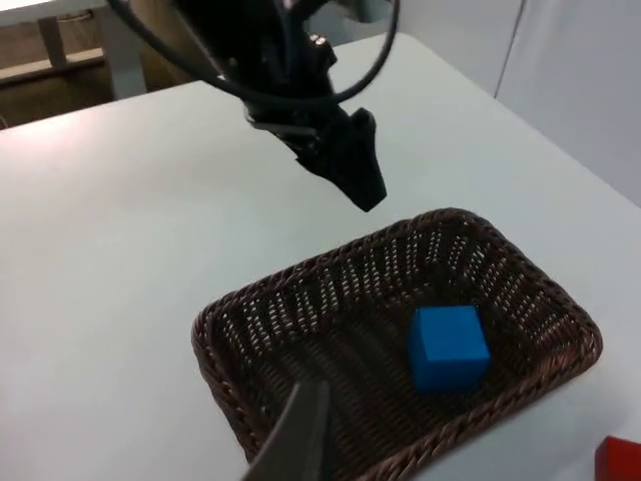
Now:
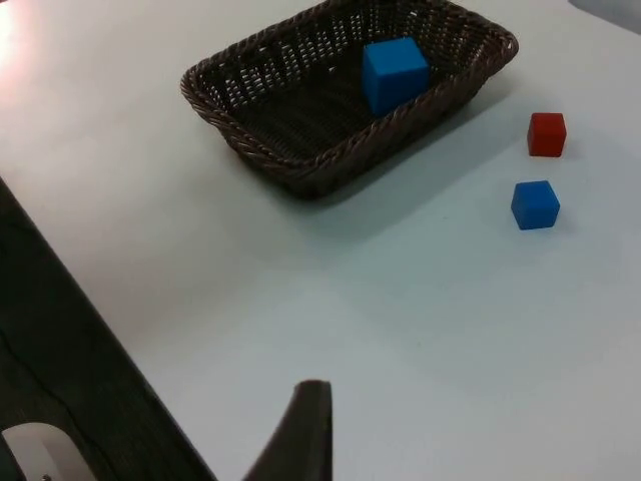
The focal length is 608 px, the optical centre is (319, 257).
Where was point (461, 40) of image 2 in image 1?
[532, 306]
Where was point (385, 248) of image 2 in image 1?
out of view
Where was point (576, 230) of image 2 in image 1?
out of view
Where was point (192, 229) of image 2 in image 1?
out of view
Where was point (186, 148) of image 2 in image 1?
[188, 382]
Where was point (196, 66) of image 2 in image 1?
[216, 305]
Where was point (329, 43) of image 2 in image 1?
[376, 273]
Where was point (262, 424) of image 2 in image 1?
out of view
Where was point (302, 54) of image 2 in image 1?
[344, 286]
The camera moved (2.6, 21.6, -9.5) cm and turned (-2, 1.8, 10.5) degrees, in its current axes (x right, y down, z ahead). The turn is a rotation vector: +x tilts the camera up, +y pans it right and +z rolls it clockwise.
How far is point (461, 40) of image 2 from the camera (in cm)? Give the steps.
Same point in image 1: (532, 306)
Lens distortion: small
Without the rotation = (532, 306) rotated by (2, -1.8, -10.5) degrees = (514, 247)
Shift in y = 247 - 40 = 207 px
Pixels from centre = 247 - 257 = -10 px
Depth = (focal length * move down - pixels from centre * move ahead) / shift = (608 * 21.6 - (-10) * (-9.5)) / 207 = (13132.8 - 95) / 207 = 13037.8 / 207 = 63.0 cm
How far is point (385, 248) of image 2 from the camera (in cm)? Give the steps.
Same point in image 1: out of view, so can't triangulate
Estimated depth: about 51.6 cm
